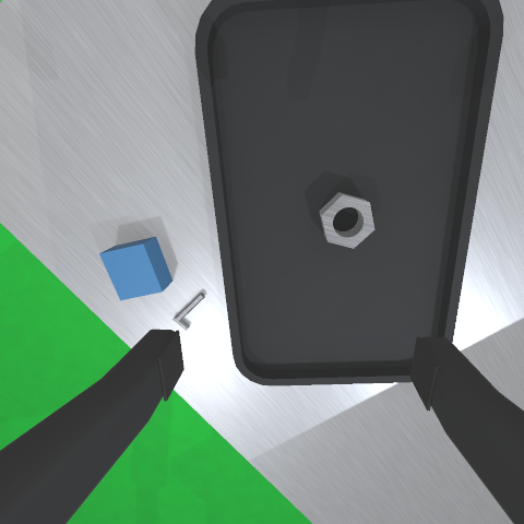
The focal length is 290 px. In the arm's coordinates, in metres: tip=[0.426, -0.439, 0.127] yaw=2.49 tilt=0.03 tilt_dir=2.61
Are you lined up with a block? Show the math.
Block: pixel (137, 269)
Spot straight below the gripper: (292, 247)
Gap right in the image: about -0.109 m
Gap up in the image: about -0.012 m
Image right, in the arm's axes = (cos(yaw), sin(yaw)) = (cos(2.49), sin(2.49)) = (-0.795, 0.606)
Image up, in the arm's axes = (-sin(yaw), cos(yaw)) = (-0.606, -0.795)
Move = gap right * image right + gap up * image up = -0.109 * (-0.795, 0.606) + (-0.012) * (-0.606, -0.795) = (0.094, -0.057) m
New position = tip + move = (0.426, -0.439) + (0.094, -0.057) = (0.520, -0.496) m
Distance to move = sqrt(0.094^2 + (-0.057)^2) = 0.110 m
Lined up (within 0.02 m)? 0.110 >= 0.02, so no
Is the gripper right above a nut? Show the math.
Nut: pixel (359, 227)
Spot straight below the gripper: (292, 247)
Gap right in the image: about 0.045 m
Gap up in the image: about 0.018 m
Image right, in the arm's axes = (cos(yaw), sin(yaw)) = (cos(2.49), sin(2.49)) = (-0.795, 0.606)
Image up, in the arm's axes = (-sin(yaw), cos(yaw)) = (-0.606, -0.795)
Move = gap right * image right + gap up * image up = 0.045 * (-0.795, 0.606) + 0.018 * (-0.606, -0.795) = (-0.047, 0.013) m
New position = tip + move = (0.426, -0.439) + (-0.047, 0.013) = (0.379, -0.426) m
Distance to move = sqrt((-0.047)^2 + 0.013^2) = 0.049 m
Lined up (within 0.02 m)? 0.049 >= 0.02, so no
